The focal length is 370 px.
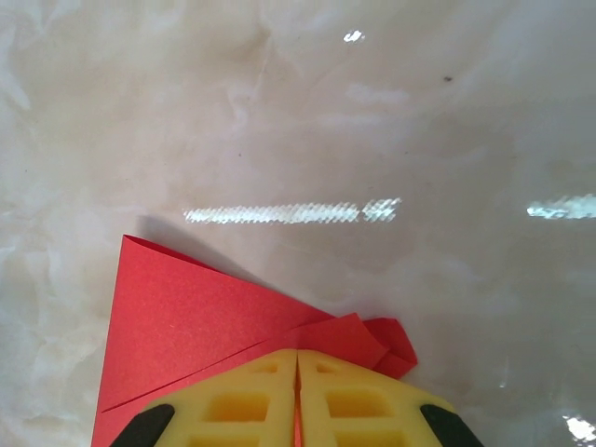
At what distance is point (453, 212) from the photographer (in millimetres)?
77

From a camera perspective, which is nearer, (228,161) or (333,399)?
(333,399)

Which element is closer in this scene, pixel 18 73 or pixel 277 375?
pixel 277 375

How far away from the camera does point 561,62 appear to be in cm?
6.7

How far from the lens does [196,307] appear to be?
102 mm

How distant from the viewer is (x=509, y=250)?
0.07m

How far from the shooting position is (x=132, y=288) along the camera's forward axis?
0.357 feet

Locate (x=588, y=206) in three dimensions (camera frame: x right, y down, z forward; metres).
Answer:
(0.055, -0.004, 0.069)

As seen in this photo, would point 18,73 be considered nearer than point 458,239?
No

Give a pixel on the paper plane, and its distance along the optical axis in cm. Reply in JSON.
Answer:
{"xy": [187, 308], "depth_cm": 10.4}

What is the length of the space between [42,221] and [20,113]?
36 mm

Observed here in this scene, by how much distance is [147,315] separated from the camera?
109 millimetres

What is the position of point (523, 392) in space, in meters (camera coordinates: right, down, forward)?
(0.048, 0.035, 0.077)

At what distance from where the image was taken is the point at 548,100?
6.9cm

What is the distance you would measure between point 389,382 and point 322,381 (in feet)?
0.04

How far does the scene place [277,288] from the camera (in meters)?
0.09

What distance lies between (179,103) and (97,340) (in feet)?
0.27
